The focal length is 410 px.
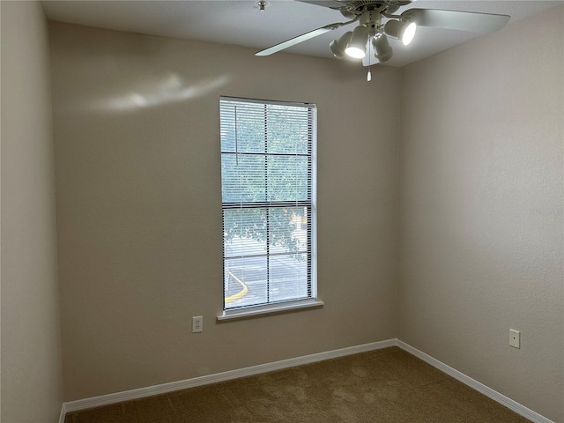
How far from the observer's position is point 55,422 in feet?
7.27

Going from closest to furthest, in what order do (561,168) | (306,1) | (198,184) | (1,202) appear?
(1,202) < (306,1) < (561,168) < (198,184)

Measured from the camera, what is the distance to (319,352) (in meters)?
3.28

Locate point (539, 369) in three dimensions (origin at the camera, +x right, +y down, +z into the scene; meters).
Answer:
(1.51, 0.93, 2.42)

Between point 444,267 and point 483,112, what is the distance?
3.70 ft

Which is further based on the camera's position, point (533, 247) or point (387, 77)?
point (387, 77)

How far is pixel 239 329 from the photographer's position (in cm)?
299

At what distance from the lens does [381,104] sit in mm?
3367

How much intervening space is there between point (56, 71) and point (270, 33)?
1.29 meters

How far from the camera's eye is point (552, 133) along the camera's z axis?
7.57 ft

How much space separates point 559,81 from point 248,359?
8.63 feet

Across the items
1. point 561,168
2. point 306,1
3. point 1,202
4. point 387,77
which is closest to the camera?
point 1,202

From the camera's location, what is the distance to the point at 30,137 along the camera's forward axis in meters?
1.77

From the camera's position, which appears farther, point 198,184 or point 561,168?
point 198,184

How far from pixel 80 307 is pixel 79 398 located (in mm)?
578

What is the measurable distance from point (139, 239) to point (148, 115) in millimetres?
801

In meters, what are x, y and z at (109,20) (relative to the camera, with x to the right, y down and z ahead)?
(-0.99, -1.10, 2.39)

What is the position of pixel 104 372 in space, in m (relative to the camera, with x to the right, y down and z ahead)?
(-1.13, 1.03, 2.64)

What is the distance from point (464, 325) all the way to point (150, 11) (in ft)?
9.29

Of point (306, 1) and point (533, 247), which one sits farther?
point (533, 247)

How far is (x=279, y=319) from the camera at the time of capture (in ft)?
10.2

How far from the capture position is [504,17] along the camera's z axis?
1.55 metres

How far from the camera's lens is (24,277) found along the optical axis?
5.09ft
